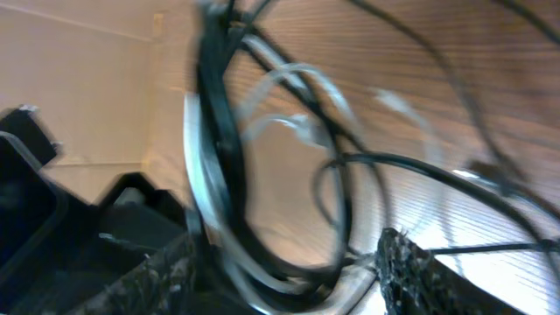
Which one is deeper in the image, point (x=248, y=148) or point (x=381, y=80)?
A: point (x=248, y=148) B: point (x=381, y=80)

A

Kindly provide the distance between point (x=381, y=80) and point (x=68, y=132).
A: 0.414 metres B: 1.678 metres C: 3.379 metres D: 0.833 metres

D

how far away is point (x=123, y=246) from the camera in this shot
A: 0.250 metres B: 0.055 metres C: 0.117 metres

C

